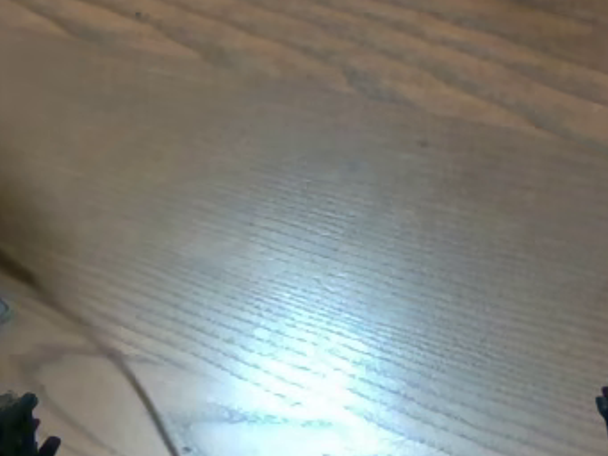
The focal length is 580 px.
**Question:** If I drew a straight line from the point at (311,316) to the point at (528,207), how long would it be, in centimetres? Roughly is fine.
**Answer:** about 13 centimetres

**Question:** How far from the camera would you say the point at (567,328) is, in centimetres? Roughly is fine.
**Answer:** about 29 centimetres

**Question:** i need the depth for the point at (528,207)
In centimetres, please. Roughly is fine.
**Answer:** about 29 centimetres

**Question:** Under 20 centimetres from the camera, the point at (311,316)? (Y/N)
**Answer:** N

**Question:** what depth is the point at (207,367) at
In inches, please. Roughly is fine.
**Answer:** about 14 inches

